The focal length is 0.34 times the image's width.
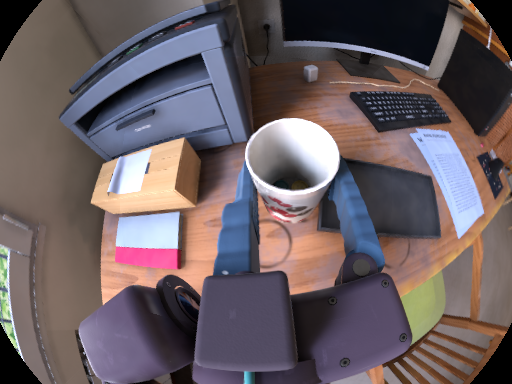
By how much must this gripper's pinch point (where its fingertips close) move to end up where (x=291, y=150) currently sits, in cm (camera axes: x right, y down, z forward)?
(4.1, -2.5, -1.0)

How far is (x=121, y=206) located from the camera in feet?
0.953

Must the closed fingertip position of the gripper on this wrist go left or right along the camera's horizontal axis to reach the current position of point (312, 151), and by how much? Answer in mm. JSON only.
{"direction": "right", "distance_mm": 62}

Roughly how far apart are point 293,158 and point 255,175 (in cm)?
9.1

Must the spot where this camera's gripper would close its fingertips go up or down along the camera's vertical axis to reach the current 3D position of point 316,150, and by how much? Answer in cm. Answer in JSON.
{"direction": "up", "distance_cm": 2.0}

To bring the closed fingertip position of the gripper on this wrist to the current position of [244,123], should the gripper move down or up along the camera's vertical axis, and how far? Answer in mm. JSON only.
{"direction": "up", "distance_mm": 101}

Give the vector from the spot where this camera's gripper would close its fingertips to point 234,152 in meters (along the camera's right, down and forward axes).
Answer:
(-0.044, -0.058, 0.146)

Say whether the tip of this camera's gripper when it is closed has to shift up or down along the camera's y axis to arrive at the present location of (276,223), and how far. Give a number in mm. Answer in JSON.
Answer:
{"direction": "down", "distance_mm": 74}

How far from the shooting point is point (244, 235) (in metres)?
0.106

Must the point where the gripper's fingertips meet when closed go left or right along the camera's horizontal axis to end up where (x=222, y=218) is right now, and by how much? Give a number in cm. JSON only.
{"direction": "left", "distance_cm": 2.3}

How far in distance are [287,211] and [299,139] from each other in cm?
7.6

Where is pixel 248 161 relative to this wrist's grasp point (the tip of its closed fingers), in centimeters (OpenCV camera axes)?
(-0.5, -0.2, -6.4)

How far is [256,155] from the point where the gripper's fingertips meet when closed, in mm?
38

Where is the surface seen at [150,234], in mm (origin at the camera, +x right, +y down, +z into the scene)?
(-203, 82, 284)

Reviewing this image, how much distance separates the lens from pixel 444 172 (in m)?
0.253

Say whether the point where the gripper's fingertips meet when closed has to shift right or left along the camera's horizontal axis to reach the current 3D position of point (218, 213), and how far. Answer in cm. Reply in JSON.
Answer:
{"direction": "left", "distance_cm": 6.5}

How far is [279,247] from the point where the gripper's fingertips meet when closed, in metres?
0.129

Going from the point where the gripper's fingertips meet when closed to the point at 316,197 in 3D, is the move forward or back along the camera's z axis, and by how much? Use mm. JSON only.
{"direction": "back", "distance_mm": 64}

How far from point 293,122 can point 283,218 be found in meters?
0.106

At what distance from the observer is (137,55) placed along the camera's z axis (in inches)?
5.63
